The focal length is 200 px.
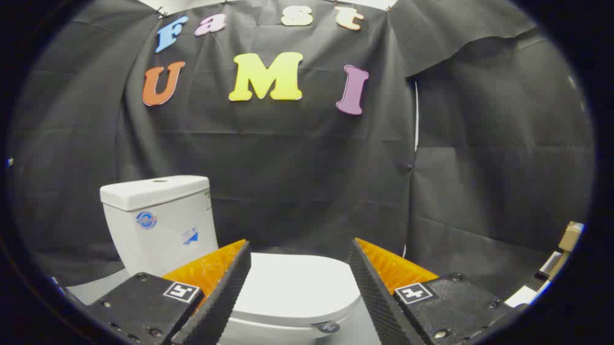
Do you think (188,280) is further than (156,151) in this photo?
No

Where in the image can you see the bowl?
(268, 335)

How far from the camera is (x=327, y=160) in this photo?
3.544 ft

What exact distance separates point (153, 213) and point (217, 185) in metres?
0.74

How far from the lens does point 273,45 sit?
902mm

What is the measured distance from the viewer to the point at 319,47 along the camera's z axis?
3.006 feet

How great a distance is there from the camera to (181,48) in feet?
2.78

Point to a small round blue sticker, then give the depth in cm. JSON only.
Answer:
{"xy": [146, 220], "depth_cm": 30.3}

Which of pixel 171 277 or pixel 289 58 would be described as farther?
pixel 289 58

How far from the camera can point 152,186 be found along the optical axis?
1.204 feet

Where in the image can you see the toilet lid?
(299, 286)

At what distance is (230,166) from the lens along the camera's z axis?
1.03 metres

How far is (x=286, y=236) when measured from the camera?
114.8cm

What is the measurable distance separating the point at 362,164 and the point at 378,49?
2.743 ft

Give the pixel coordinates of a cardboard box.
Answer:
(570,236)

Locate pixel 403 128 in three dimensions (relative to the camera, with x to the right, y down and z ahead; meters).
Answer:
(0.515, -0.264, 0.943)

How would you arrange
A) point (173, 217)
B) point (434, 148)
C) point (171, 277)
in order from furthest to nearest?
point (434, 148), point (173, 217), point (171, 277)

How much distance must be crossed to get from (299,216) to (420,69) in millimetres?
1171

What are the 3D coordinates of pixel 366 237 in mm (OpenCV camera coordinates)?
(370, 465, 1134)

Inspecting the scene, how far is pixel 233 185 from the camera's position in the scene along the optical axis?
3.465ft

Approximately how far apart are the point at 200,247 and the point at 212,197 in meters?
0.59
